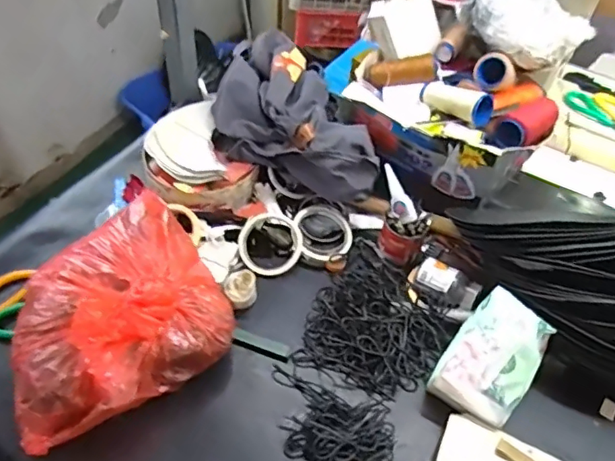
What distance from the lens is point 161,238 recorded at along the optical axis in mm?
676

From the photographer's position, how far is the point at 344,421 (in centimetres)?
59.9

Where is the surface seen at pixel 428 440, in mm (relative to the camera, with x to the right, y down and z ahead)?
(144, 250, 634)

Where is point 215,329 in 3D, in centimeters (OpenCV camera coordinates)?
(-10.8, 11.7, 62.7)

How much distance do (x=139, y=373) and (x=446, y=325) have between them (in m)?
0.389

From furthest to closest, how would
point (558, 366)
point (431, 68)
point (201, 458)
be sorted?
point (431, 68), point (558, 366), point (201, 458)

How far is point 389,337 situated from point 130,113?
168.0 centimetres

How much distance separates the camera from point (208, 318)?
0.630 metres

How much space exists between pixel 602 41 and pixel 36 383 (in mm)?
1449

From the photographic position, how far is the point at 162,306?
1.975 feet

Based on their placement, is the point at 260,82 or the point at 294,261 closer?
the point at 294,261

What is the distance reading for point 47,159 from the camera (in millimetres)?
1835

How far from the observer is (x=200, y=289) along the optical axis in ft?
2.150

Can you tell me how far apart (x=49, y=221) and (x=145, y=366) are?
14.80 inches

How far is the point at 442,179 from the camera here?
30.48 inches

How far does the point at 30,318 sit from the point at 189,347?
0.183 metres

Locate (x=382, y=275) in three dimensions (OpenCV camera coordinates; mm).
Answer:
(106, 63, 753)

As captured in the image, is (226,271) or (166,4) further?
(166,4)

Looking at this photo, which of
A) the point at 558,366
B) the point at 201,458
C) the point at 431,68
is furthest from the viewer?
the point at 431,68

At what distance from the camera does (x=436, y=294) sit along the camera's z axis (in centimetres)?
72.4

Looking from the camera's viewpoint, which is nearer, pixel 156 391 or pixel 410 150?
pixel 156 391

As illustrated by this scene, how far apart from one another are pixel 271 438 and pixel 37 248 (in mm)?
436

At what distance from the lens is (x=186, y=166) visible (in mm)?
836
